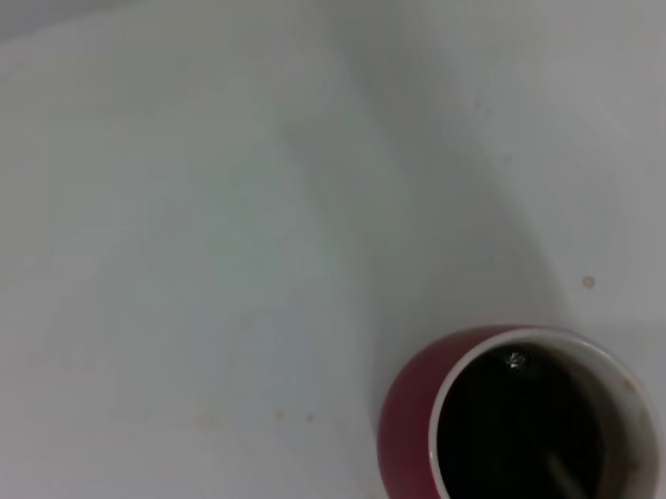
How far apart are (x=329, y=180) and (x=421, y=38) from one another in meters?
0.089

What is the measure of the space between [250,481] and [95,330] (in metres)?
0.090

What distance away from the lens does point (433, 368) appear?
0.813 ft

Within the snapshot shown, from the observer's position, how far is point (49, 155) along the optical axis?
0.322 meters

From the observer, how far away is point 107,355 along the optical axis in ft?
0.998

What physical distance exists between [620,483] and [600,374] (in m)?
0.039

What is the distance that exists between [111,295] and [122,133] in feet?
0.244

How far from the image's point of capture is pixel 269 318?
0.314 metres

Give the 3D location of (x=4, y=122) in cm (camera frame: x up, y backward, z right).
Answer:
(5.6, -32.4, -14.6)

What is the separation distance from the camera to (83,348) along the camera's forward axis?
30.4cm

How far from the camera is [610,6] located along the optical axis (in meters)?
0.370

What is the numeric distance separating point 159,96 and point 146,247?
2.84 inches

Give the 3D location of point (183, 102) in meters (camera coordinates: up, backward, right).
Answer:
(0.068, -0.334, -0.069)

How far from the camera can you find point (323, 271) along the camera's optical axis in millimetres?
322

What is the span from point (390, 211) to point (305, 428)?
0.105 m

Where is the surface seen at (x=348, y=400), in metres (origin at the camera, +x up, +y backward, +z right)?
(-0.065, -0.310, 0.007)

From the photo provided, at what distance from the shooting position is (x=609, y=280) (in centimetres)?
33.5

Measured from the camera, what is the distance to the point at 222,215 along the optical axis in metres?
0.323
